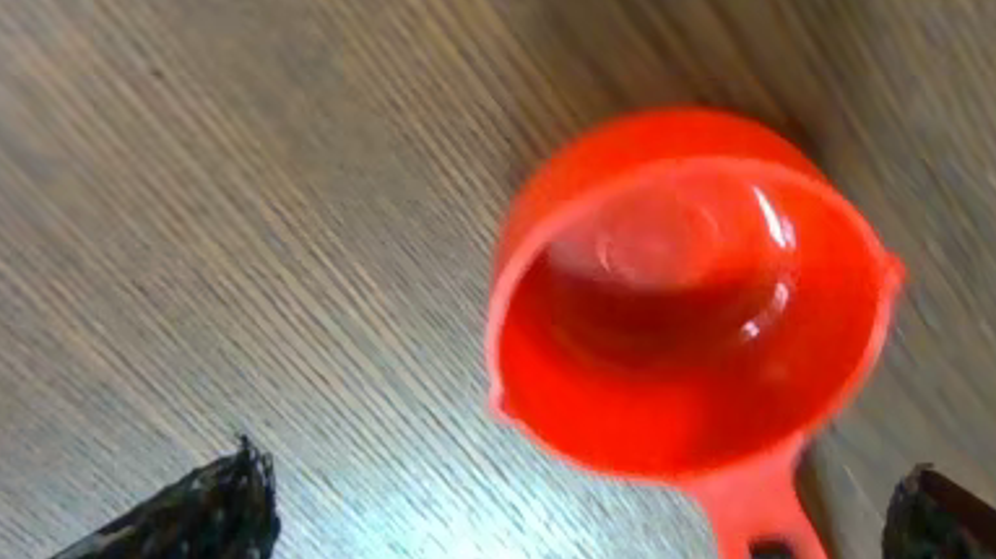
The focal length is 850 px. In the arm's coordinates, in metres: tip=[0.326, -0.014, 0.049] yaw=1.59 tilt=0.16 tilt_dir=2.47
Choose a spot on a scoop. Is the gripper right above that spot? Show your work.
Scoop: at (693, 289)
Spot straight below the gripper: (558, 306)
Offset right in the picture ≈ 0.024 m
Offset up in the picture ≈ 0.001 m
Picture right, in the arm's axes = (cos(yaw), sin(yaw)) = (cos(1.59), sin(1.59)) = (-0.019, 1.000)
Picture up, in the arm's axes = (-sin(yaw), cos(yaw)) = (-1.000, -0.019)
Move = offset right * picture right + offset up * picture up = 0.024 * (-0.019, 1.000) + 0.001 * (-1.000, -0.019) = (-0.001, 0.024) m
Goal = tip + move = (0.326, -0.014) + (-0.001, 0.024) = (0.325, 0.010) m
Length of the move = sqrt((-0.001)^2 + 0.024^2) = 0.024 m
Lined up (within 0.02 m)? 0.024 >= 0.02, so no
